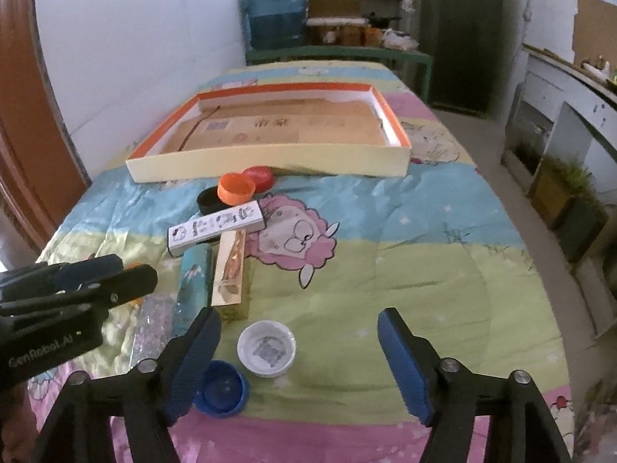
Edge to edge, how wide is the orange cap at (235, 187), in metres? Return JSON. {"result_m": 0.03}
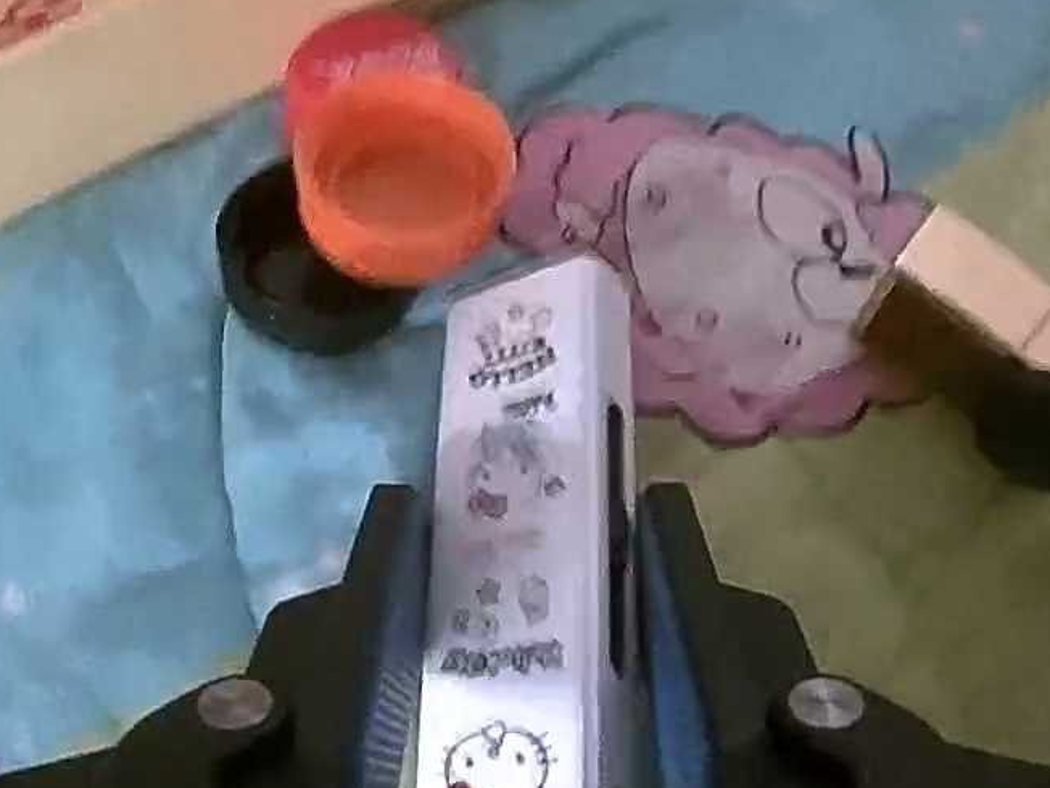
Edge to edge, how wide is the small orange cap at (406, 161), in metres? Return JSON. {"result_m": 0.03}
